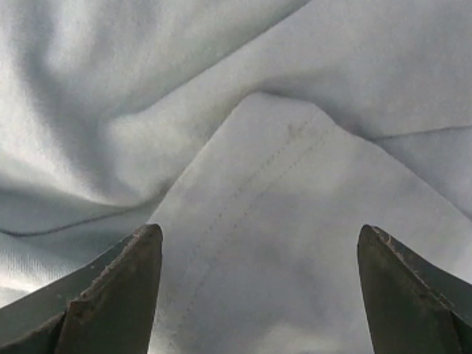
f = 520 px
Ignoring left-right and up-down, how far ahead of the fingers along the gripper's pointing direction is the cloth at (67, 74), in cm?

4.0 centimeters

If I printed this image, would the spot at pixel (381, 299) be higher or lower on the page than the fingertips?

lower

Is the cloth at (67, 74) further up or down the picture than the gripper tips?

up

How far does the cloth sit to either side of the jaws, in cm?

left 5.7 centimeters

